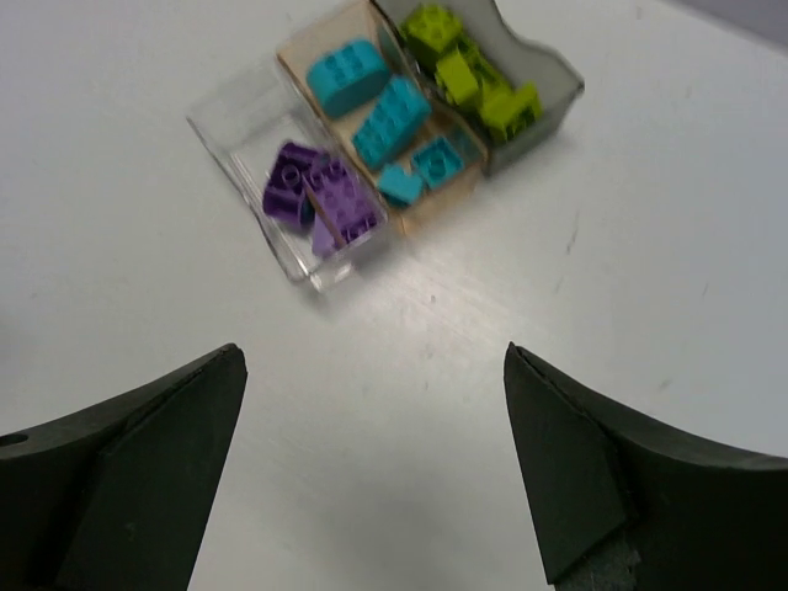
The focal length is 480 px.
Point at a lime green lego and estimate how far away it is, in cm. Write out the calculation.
Position in the image: (456, 76)
Edge pixels: (443, 58), (473, 107)
Span in the image = √((473 − 443)² + (107 − 58)²) = 57 px
True span ≈ 4.1 cm
Depth = focal length × true span ÷ span in the image = 480 × 4.1 ÷ 57 = 34.5 cm
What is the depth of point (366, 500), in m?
0.36
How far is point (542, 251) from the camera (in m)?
0.38
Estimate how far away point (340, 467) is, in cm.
36.7
